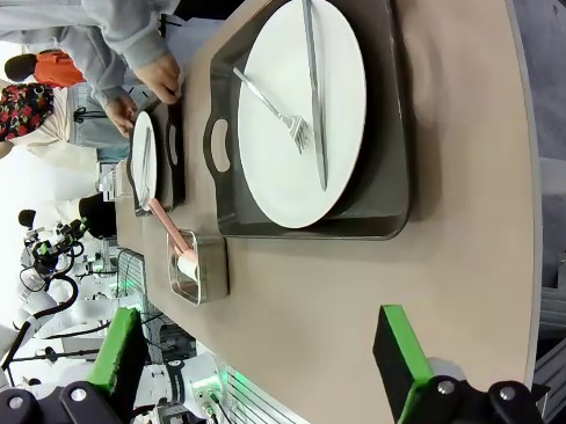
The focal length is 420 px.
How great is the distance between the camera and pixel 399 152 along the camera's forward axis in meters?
0.352

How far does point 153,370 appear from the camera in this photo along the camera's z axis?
41.63 inches

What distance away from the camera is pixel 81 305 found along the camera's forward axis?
2028 mm

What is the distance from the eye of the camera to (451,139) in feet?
1.007

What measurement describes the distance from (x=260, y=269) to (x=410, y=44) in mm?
372

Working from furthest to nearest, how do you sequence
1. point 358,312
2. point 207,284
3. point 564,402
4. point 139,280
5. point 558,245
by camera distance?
point 139,280 > point 558,245 > point 207,284 > point 564,402 > point 358,312

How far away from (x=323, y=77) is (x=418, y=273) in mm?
219

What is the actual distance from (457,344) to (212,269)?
1.437ft

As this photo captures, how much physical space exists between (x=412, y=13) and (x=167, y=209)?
0.755 metres

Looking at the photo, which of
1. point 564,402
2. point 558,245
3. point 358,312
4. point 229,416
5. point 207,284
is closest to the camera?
point 358,312

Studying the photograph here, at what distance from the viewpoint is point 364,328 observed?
407mm

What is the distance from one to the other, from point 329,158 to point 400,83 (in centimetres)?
12.1

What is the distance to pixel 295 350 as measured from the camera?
52.3cm

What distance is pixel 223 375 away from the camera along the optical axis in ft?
3.628

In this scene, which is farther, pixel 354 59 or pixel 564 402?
pixel 564 402

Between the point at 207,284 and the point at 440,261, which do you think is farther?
the point at 207,284

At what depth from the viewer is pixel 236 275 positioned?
2.190 feet

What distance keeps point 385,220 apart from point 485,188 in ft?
0.328

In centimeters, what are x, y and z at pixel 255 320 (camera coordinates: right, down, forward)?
(-4.0, 16.1, 61.1)

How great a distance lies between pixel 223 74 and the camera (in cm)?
63.1

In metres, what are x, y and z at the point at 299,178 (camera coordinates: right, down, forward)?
(0.019, -0.037, 0.473)

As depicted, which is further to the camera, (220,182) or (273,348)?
(220,182)

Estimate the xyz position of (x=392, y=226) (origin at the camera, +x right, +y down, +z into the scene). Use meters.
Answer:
(0.091, 0.012, 0.340)
